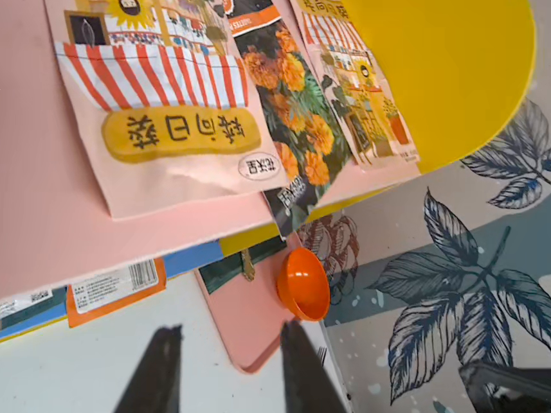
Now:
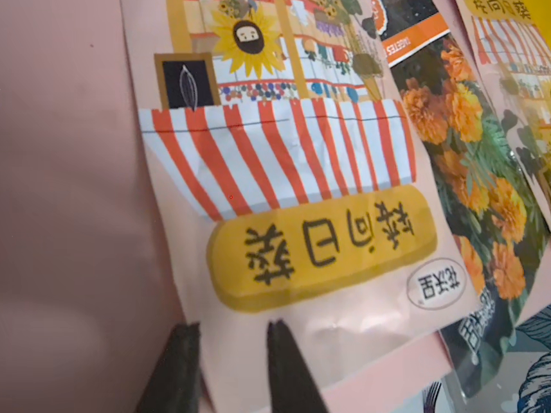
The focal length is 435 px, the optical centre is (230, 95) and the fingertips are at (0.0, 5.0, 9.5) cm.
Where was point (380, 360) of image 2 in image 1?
[217, 199]
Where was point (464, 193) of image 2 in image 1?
[287, 119]
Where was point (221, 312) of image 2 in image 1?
[111, 161]
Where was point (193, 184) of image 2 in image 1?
[91, 89]
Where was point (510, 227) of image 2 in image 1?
[320, 144]
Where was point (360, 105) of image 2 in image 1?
[209, 56]
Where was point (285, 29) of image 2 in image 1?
[155, 2]
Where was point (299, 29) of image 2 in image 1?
[165, 3]
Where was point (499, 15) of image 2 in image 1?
[324, 13]
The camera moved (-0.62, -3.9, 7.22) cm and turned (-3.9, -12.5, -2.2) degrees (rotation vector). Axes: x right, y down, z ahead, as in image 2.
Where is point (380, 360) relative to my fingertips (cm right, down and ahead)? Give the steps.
Same point in image 1: (217, 199)
Lens distortion: small
Without the rotation = (217, 199) rotated by (3.9, 12.5, 2.2) degrees = (309, 171)
Parallax in y = 171 - 360 = -189 px
Pixels from centre = 171 - 95 = 76 px
Depth = (focal length · move down - pixels from centre · move ahead) / parallax = (435 · (-3.9) - 76 · 7.22) / (-189) = (-1696.5 - 548.72) / (-189) = -2245.22 / (-189) = 11.9 cm
Right of the camera ≈ 4.1 cm
Down from the camera ≈ 6.8 cm
Offset = (right, down, depth) - fingertips = (4.1, 6.8, 11.9) - (0.0, 5.0, 9.5) = (4.1, 1.8, 2.4) cm
Between the fingers? no
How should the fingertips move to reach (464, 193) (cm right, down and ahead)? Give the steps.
Same point in image 1: (287, 119)
Lens distortion: small
Without the rotation = (287, 119) rotated by (3.9, 12.5, 2.2) degrees = (387, 94)
Parallax in y = 94 - 193 = -99 px
Pixels from centre = 94 - 95 = -1 px
Depth = (focal length · move down - pixels from centre · move ahead) / parallax = (435 · (-3.9) - (-1) · 7.22) / (-99) = (-1696.5 - (-7.22)) / (-99) = -1689.28 / (-99) = 17.1 cm
Right of the camera ≈ 9.2 cm
Down from the camera ≈ 3.6 cm
Offset = (right, down, depth) - fingertips = (9.2, 3.6, 17.1) - (0.0, 5.0, 9.5) = (9.2, -1.4, 7.6) cm
Between the fingers? no
